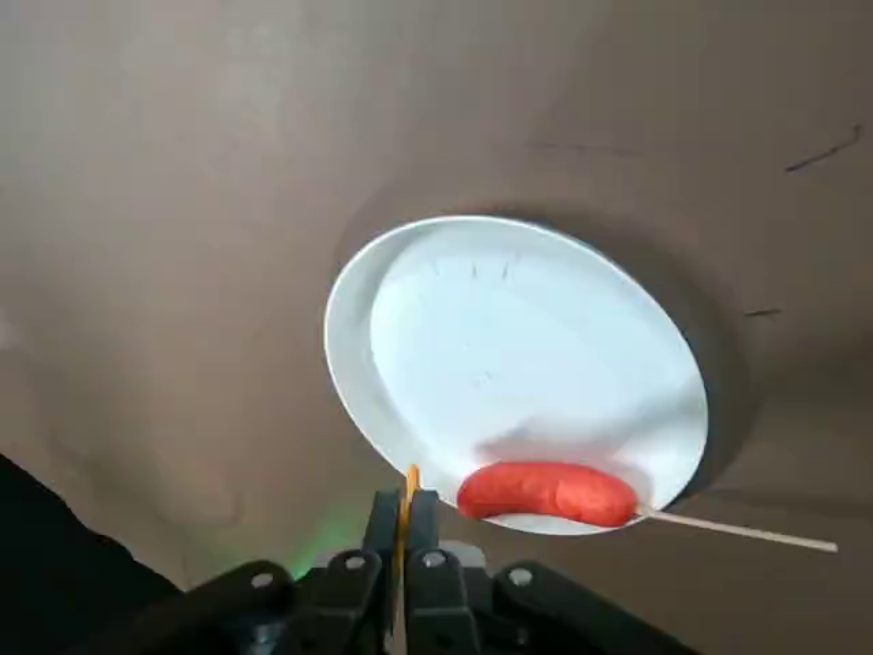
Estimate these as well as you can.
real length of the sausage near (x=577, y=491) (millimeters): 91
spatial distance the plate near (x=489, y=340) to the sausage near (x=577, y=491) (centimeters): 8.4
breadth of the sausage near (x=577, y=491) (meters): 0.025
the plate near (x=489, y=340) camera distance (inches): 9.9
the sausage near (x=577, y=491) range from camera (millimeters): 251
